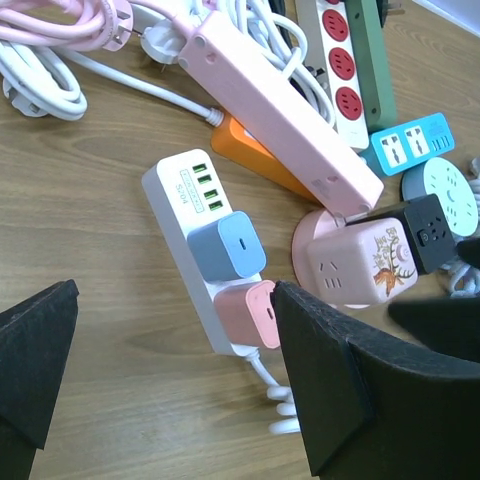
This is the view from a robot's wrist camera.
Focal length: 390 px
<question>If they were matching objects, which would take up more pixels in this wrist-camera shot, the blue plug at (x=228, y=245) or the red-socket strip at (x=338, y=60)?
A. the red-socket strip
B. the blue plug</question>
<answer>B</answer>
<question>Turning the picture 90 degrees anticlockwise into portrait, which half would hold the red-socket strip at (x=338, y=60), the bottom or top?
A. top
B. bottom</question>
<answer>A</answer>
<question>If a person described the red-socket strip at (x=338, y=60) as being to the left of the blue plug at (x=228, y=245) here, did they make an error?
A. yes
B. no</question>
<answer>A</answer>
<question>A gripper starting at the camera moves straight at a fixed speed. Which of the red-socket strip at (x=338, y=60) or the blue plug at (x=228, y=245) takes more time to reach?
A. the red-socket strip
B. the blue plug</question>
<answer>A</answer>
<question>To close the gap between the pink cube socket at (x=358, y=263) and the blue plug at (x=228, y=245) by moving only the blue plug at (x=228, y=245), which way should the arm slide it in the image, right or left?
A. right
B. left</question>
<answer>A</answer>
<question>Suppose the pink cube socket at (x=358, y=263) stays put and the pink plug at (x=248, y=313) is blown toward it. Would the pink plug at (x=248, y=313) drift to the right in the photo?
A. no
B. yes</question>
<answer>B</answer>
